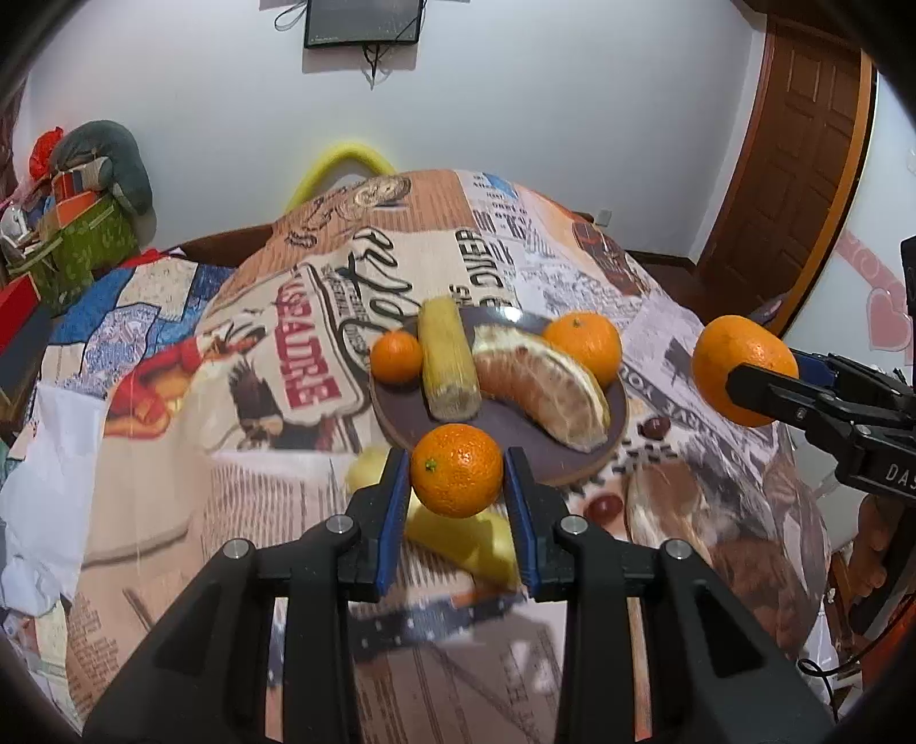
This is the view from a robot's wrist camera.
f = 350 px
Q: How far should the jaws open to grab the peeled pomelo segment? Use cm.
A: 4.9 centimeters
